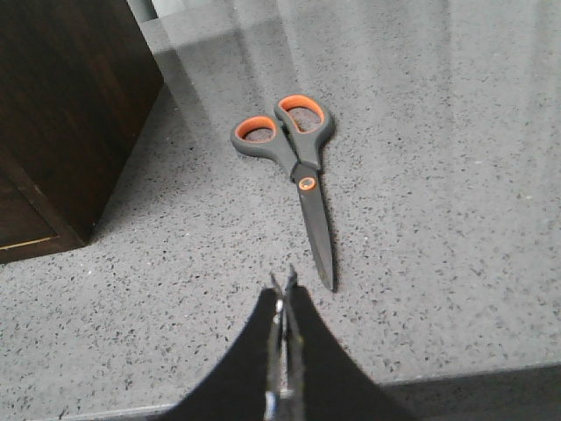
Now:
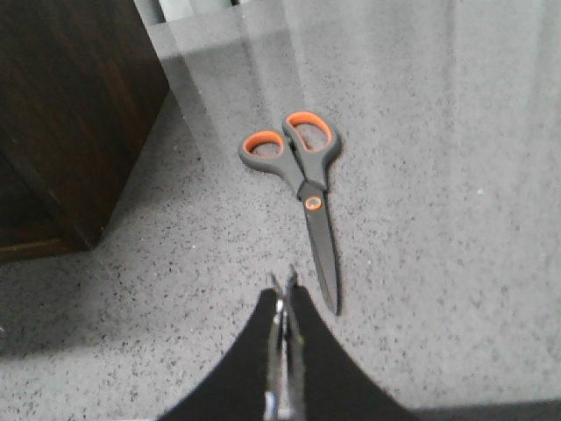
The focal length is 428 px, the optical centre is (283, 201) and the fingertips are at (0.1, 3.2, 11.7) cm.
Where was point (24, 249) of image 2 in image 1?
[16, 248]
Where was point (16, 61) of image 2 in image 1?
[1, 59]
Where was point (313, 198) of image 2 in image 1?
[306, 178]
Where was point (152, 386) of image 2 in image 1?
[147, 373]
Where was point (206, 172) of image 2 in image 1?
[199, 161]
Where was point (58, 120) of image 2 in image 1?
[43, 114]
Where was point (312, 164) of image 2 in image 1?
[305, 146]
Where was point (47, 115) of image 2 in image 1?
[32, 109]
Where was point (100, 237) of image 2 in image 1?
[93, 231]
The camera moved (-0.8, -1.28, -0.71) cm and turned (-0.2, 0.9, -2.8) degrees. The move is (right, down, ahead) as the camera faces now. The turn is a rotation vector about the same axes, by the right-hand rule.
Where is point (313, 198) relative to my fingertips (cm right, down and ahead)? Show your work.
Match in image 1: (306, 178)
Lens distortion: small
Without the rotation = (306, 178) rotated by (0.2, -0.9, 2.8) degrees = (300, 178)
Shift in y = 178 - 198 = -20 px
Pixels from centre = 178 - 201 = -23 px
Depth = (focal length × move down - pixels from centre × move ahead) / shift = (428 × (-1.28) - (-23) × (-0.71)) / (-20) = (-547.84 - 16.33) / (-20) = -564.17 / (-20) = 28.2 cm
Right of the camera = (x - centre x) × depth / focal length = (313 - 283) × 28.2 / 428 = 2.0 cm
Down from the camera = (y - centre y) × depth / focal length = (198 - 201) × 28.2 / 428 = -0.2 cm
Offset = (right, down, depth) - fingertips = (2.0, -0.2, 28.2) - (0.1, 3.2, 11.7) = (1.9, -3.4, 16.5) cm
Between the fingers? no
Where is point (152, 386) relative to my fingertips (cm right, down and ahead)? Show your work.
Match in image 1: (147, 373)
Lens distortion: small
Without the rotation = (147, 373) rotated by (0.2, -0.9, 2.8) degrees = (131, 365)
Shift in x = 131 - 152 = -21 px
Pixels from centre = 131 - 283 = -152 px
Depth = (focal length × move right - pixels from centre × move ahead) / shift = (428 × (-0.8) - (-152) × (-0.71)) / (-21) = (-342.4 - 107.92) / (-21) = -450.32 / (-21) = 21.4 cm
Right of the camera ≈ -6.5 cm
Down from the camera ≈ 9.1 cm
Offset = (right, down, depth) - fingertips = (-6.5, 9.1, 21.4) - (0.1, 3.2, 11.7) = (-6.6, 5.9, 9.7) cm
Between the fingers? no
